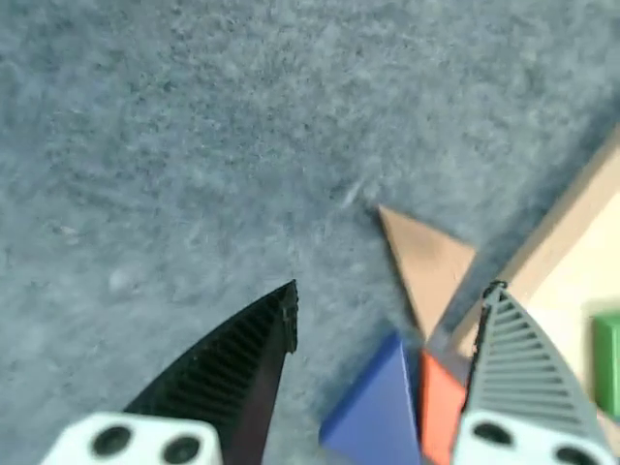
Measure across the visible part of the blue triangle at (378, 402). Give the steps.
Actual size ≈ 2.7 cm
Opposite edges: (334, 409), (411, 398)
Apparent size = √((411 - 334)² + (409 - 398)²) = 78 px
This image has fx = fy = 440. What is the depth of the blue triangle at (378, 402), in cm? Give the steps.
Depth = focal length × actual size / apparent size = 440 × 2.7 / 78 = 15.2 cm
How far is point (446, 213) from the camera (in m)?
0.15
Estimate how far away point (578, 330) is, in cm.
15.1
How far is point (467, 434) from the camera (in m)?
0.07
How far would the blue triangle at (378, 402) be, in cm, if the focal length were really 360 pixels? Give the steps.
Depth = focal length × actual size / apparent size = 360 × 2.7 / 78 = 12.5 cm
